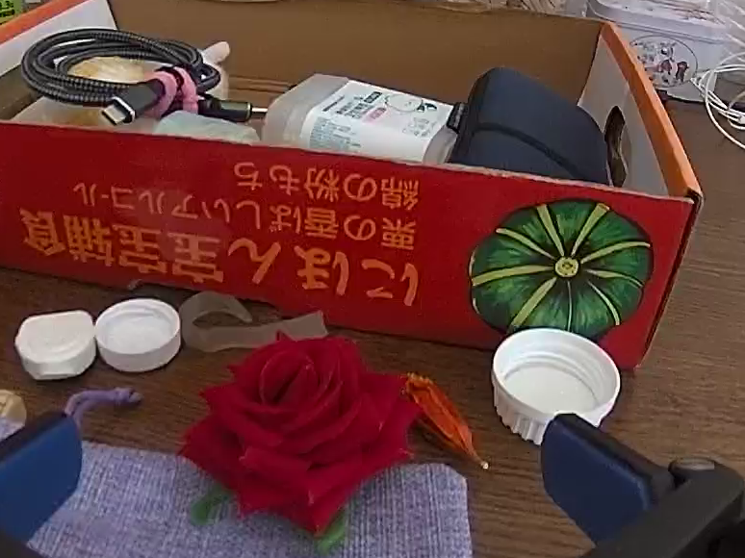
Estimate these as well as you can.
the way the purple cloth bag @ (257,528) has to move sideways to be horizontally centred in the shot: right.
The purple cloth bag @ (257,528) is the target; the vertical direction the red cardboard box @ (276,230) needs to travel in the image is down.
